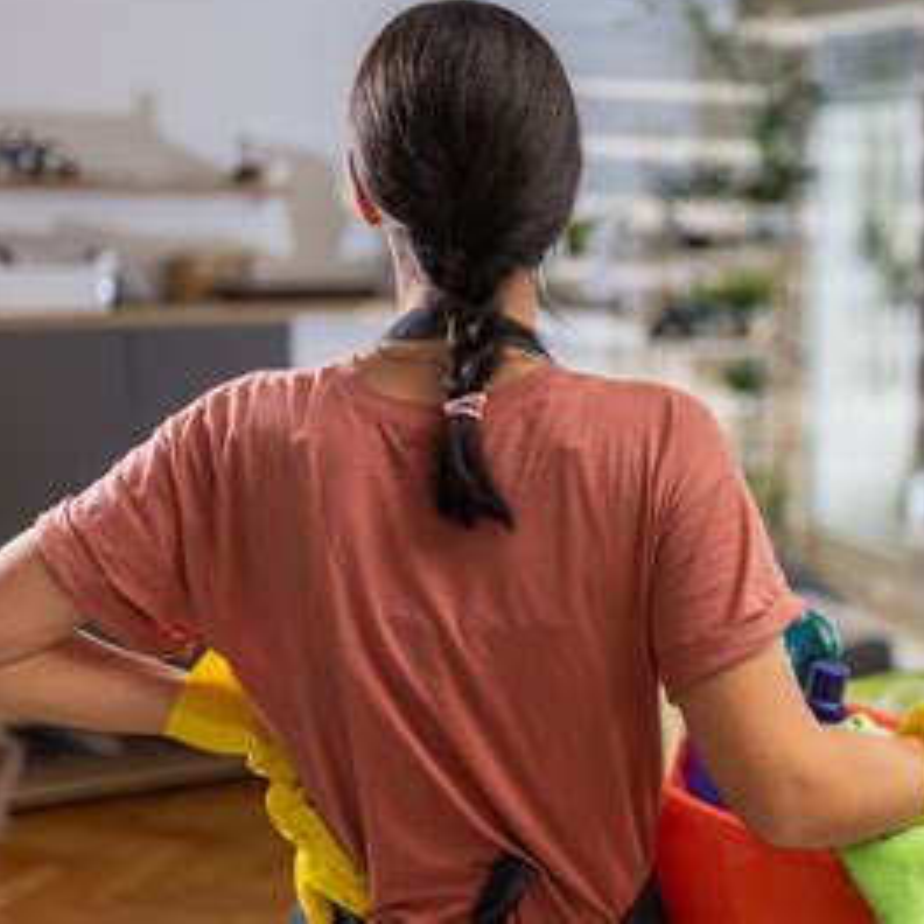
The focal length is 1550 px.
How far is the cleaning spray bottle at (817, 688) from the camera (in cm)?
129.6
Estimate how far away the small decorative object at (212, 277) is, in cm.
378.3
